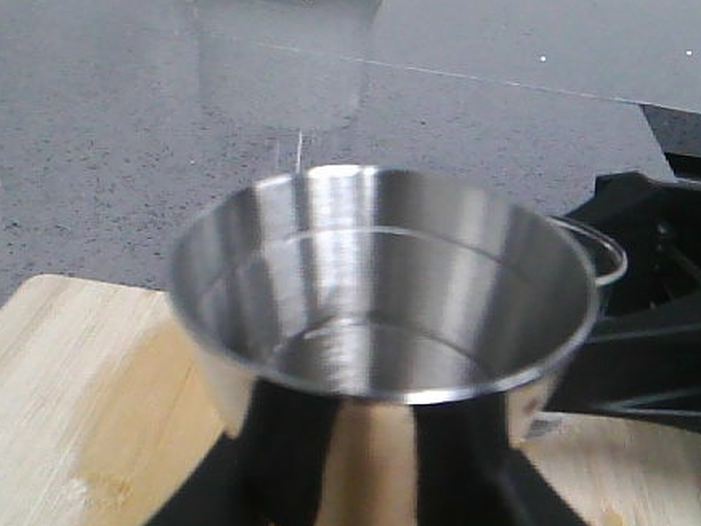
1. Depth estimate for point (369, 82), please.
24.9 inches
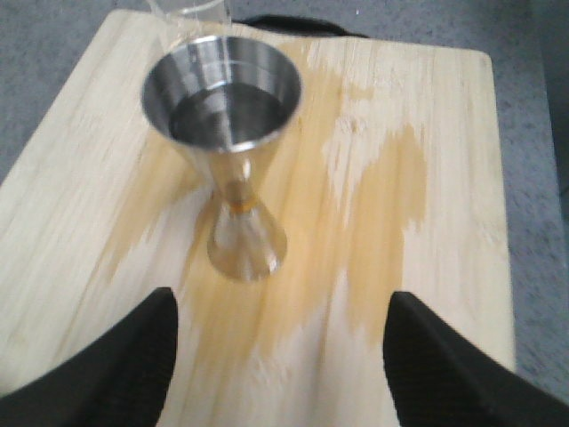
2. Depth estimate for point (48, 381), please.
2.8 inches
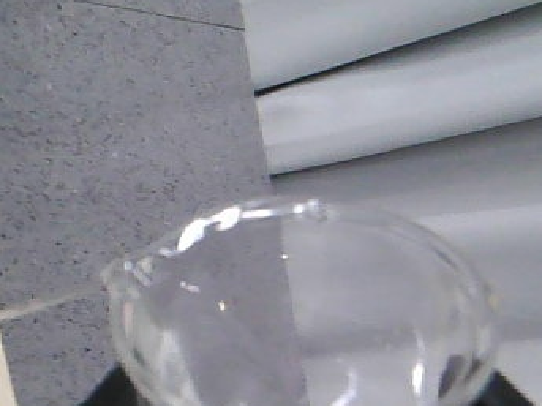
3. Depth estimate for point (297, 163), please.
24.2 inches
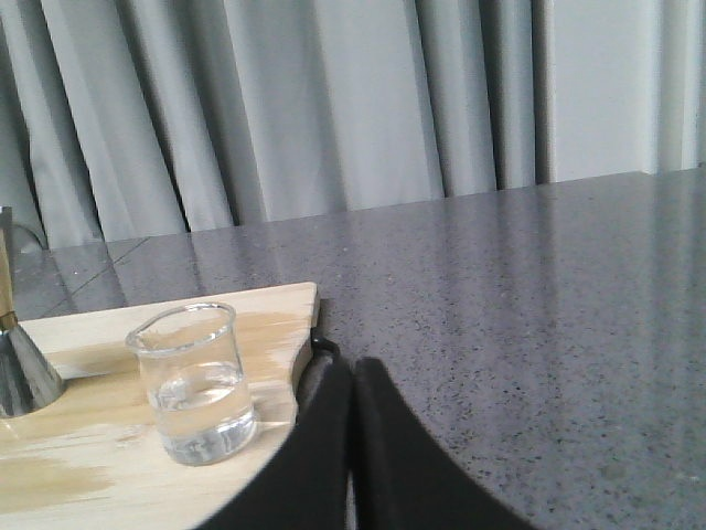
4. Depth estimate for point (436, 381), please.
12.3 inches
